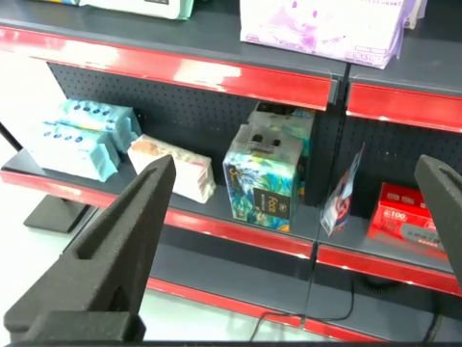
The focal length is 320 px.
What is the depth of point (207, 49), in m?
0.414
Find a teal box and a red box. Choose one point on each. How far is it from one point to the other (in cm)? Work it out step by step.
Teal box: at (262, 157), depth: about 56.8 cm
Red box: at (401, 216), depth: about 59.8 cm
Difference across the image: about 28.7 cm
Depth difference = 59.8 - 56.8 = 3.0 cm
Distance = sqrt(difference across the image^2 + depth difference^2) = sqrt(28.7^2 + 3.0^2) = 28.9 cm
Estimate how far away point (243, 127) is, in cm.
62.2
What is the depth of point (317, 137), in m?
0.783
